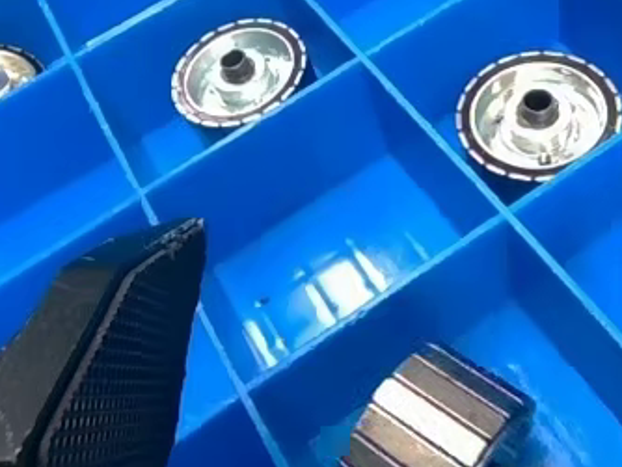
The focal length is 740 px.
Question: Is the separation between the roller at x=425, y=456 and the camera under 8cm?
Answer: No.

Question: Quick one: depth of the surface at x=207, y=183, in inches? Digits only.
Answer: 6.3

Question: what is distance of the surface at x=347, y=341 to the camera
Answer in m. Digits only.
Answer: 0.137

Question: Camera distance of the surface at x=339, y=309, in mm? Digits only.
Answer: 172

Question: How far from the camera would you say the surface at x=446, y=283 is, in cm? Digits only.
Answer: 14.1

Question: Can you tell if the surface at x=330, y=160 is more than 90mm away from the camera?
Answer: Yes.

